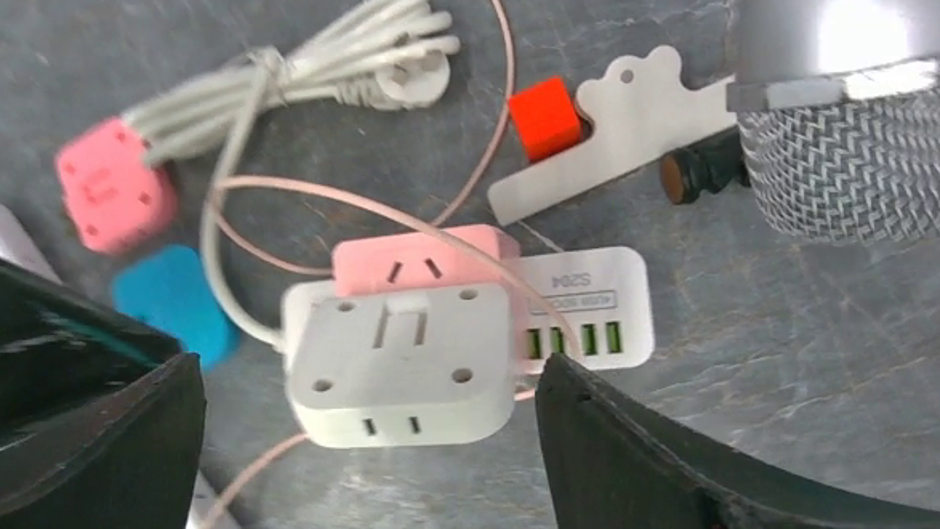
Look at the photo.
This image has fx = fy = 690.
**Question:** Moving a pointer leftward across the image, is the white plug at (x=402, y=371) reached after the blue plug at (x=162, y=294)?
**Answer:** no

**Question:** Would the pink plug at (x=119, y=191) need a longer hook than the white plug at (x=402, y=371) to pull it in to the camera?
**Answer:** yes

**Question:** If the pink plug at (x=119, y=191) and the white plug at (x=402, y=371) were slid sideways until both sat on one line of sight from the camera, which would be hidden behind the other, the white plug at (x=402, y=371) or the pink plug at (x=119, y=191)?
**Answer:** the pink plug

**Question:** If the arm swaps the places of the pink plug at (x=119, y=191) and the white plug at (x=402, y=371), which way does the white plug at (x=402, y=371) travel in the image, right or left?
**Answer:** left

